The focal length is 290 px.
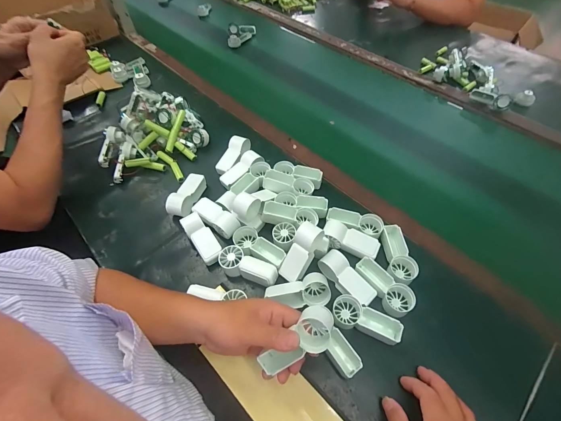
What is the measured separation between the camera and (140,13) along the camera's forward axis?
1.114m

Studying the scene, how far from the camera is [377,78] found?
0.821 metres

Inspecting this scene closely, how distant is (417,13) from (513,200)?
2.673 ft

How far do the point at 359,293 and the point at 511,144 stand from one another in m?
0.557

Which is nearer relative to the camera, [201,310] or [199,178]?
[201,310]

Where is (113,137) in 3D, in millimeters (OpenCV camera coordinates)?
(-355, -155, 622)

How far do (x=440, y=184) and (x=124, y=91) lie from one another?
2.762ft

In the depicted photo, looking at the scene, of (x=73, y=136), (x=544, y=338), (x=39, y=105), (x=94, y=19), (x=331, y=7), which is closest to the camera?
(x=544, y=338)

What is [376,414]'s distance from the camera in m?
0.356

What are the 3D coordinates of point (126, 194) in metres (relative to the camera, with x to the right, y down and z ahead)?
(-0.305, -0.033, 0.582)

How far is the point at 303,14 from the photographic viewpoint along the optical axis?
1058mm

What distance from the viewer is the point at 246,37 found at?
0.959 m

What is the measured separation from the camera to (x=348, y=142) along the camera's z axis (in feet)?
2.166

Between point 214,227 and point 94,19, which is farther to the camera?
point 94,19

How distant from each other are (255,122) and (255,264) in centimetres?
38.8

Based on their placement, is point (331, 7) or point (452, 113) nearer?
point (452, 113)

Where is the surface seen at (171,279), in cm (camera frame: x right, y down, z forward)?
(-17.5, 11.1, 47.5)

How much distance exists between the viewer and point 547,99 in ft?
2.525

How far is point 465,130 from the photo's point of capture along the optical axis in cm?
70.4

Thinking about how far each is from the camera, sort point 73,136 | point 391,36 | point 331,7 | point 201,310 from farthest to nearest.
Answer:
point 331,7 → point 391,36 → point 73,136 → point 201,310

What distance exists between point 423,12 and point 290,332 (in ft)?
3.905

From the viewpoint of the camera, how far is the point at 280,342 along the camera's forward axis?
1.002ft

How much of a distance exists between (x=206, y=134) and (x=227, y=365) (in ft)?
1.472
